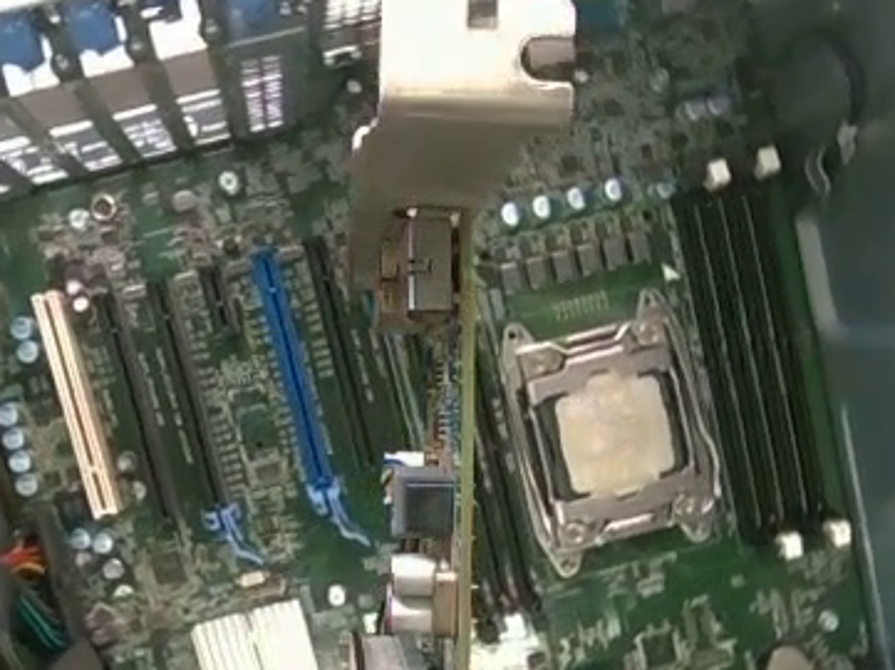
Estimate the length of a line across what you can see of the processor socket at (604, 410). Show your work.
Actual size ≈ 8.3 cm
Edges: (585, 333), (636, 535)
Apparent size = √((636 - 585)² + (535 - 333)²) = 208 px
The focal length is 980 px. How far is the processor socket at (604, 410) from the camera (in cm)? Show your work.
Depth = focal length × actual size / apparent size = 980 × 8.3 / 208 = 39.1 cm
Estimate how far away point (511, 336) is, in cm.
38.0
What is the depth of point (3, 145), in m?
0.30
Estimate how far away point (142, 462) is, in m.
0.38
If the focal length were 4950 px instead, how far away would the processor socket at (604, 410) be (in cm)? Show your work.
Depth = focal length × actual size / apparent size = 4950 × 8.3 / 208 = 197.5 cm
